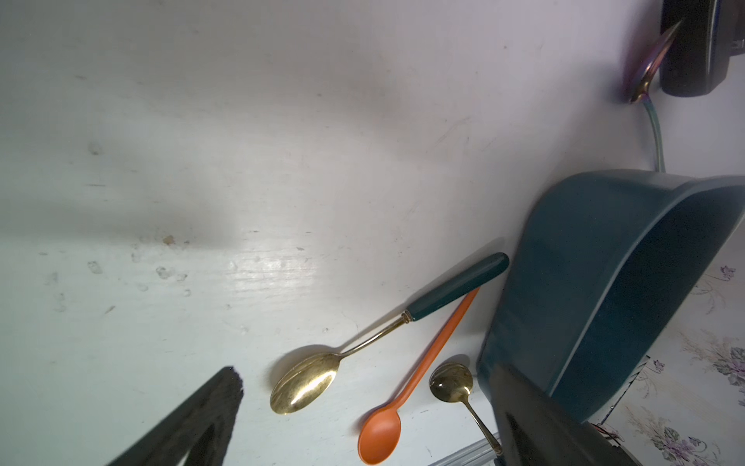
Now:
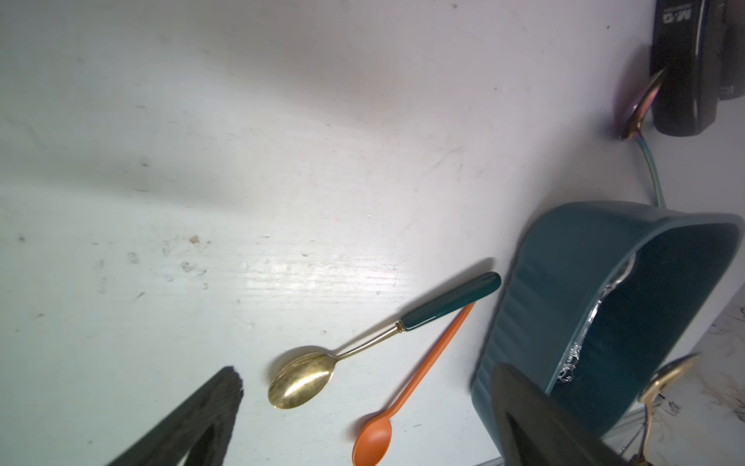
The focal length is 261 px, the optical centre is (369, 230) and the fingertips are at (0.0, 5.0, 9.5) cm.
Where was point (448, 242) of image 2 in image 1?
[454, 223]
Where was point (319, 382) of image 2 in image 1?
[323, 382]
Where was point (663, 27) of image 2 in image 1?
out of view
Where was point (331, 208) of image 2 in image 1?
[327, 194]
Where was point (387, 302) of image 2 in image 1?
[392, 292]
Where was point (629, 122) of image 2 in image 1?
[639, 84]
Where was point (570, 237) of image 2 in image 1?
[582, 211]
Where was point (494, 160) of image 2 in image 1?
[502, 130]
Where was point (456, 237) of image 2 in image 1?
[462, 217]
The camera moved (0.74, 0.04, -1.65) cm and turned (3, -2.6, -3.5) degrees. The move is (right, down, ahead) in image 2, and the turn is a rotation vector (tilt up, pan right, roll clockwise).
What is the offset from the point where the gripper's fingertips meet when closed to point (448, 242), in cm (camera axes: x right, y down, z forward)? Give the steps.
Same point in image 1: (454, 223)
Lens distortion: small
With the camera's turn undone = (454, 223) rotated by (-3, 2.6, 3.5) degrees = (467, 242)
Shift in x = 467 − 448 = 19 px
Pixels from centre = 467 − 369 = 98 px
Depth = (focal length × move right − pixels from centre × move ahead) ÷ shift = (261 × 0.74 − 98 × (-1.65)) ÷ 19 = (193.14 − (-161.7)) ÷ 19 = 354.84 ÷ 19 = 18.7 cm
Right of the camera = (x − centre x) × depth ÷ focal length = (448 − 369) × 18.7 ÷ 261 = 5.7 cm
Down from the camera = (y − centre y) × depth ÷ focal length = (242 − 230) × 18.7 ÷ 261 = 0.9 cm
Offset = (right, down, depth) − fingertips = (5.7, 0.9, 18.7) − (0.0, 5.0, 9.5) = (5.7, -4.1, 9.2) cm
Between the fingers? no
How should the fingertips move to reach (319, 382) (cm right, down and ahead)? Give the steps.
Same point in image 1: (323, 382)
Lens distortion: small
With the camera's turn undone = (323, 382) rotated by (-3, 2.6, 3.5) degrees = (324, 397)
Shift in y = 397 − 382 = 15 px
Pixels from centre = 397 − 230 = 167 px
Depth = (focal length × move down − pixels from centre × move ahead) ÷ shift = (261 × 0.04 − 167 × (-1.65)) ÷ 15 = (10.44 − (-275.55)) ÷ 15 = 285.99 ÷ 15 = 19.1 cm
Right of the camera ≈ -3.7 cm
Down from the camera ≈ 10.5 cm
Offset = (right, down, depth) − fingertips = (-3.7, 10.5, 19.1) − (0.0, 5.0, 9.5) = (-3.7, 5.5, 9.6) cm
Between the fingers? no
